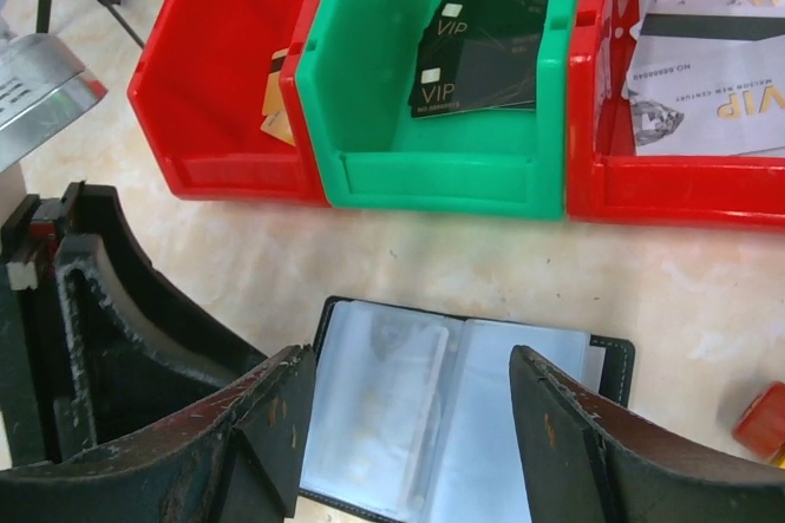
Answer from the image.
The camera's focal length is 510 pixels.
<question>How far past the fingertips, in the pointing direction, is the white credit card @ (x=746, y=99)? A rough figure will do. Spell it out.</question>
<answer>Thirteen centimetres</answer>
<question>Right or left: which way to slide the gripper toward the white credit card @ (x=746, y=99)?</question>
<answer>Right</answer>
